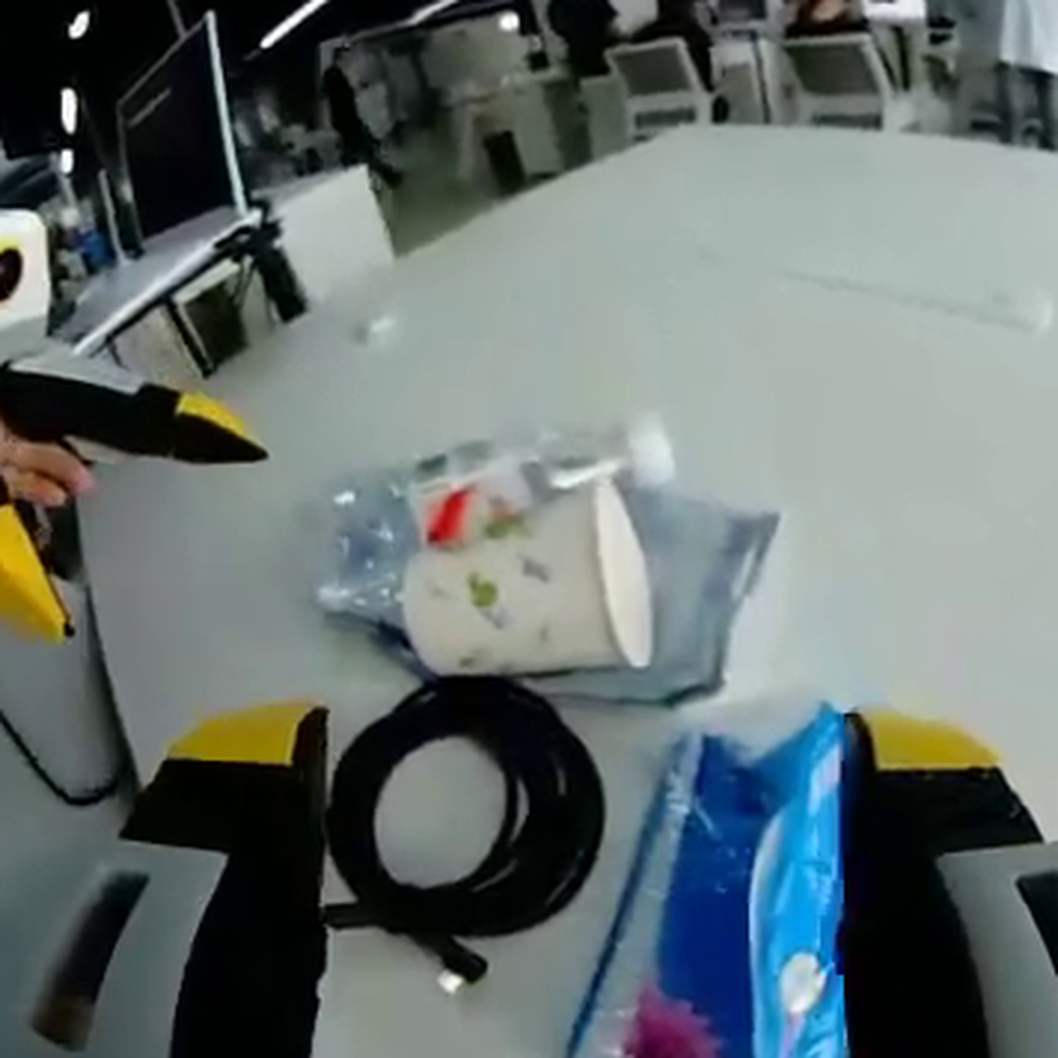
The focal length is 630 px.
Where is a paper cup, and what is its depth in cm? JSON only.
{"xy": [551, 592], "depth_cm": 20.2}
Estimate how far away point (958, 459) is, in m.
0.285
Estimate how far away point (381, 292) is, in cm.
71.3
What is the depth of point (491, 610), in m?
0.208
